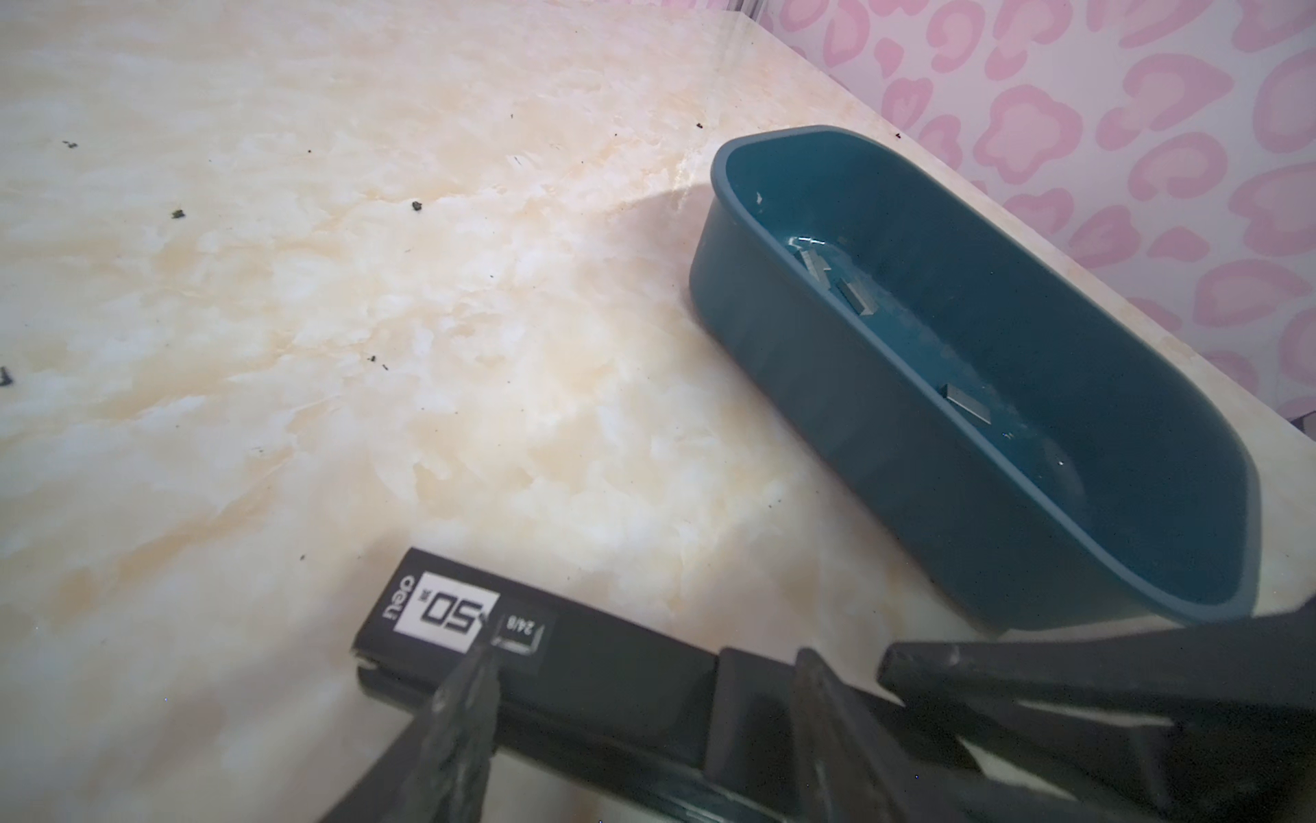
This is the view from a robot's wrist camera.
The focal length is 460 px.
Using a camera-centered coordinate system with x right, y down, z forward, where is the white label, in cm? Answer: (-4.5, 4.4, 10.7)
